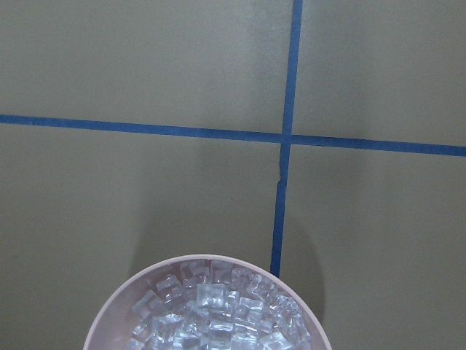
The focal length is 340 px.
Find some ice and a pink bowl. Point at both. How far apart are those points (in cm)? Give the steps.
Ice: at (211, 294), depth ≈ 28.6 cm
Pink bowl: at (115, 321), depth ≈ 29.1 cm
Gap in the image plane ≈ 8.7 cm
Depth gap = 29.1 − 28.6 = 0.5 cm
Distance = √(gap in the image plane² + depth gap²) = √(8.7² + 0.5²) = 8.7 cm
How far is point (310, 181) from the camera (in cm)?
35.2
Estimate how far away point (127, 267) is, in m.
0.366
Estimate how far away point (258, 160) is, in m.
0.359
